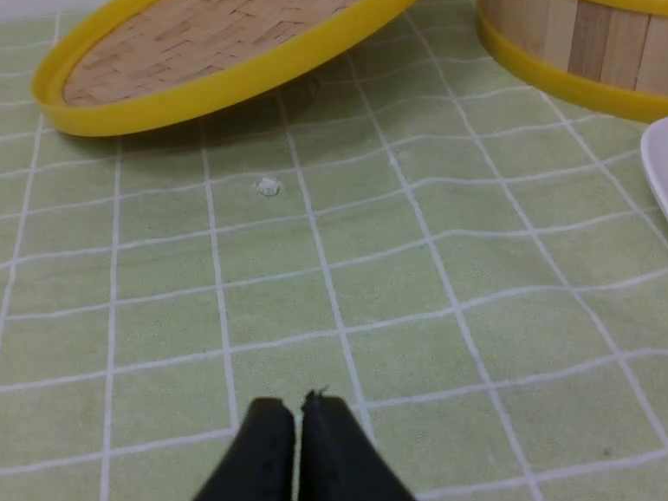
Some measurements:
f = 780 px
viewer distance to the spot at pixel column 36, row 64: 52cm
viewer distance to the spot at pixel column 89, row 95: 46cm
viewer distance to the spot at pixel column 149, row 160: 43cm
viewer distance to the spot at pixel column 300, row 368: 31cm
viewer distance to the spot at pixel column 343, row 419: 11cm
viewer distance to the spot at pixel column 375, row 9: 37cm
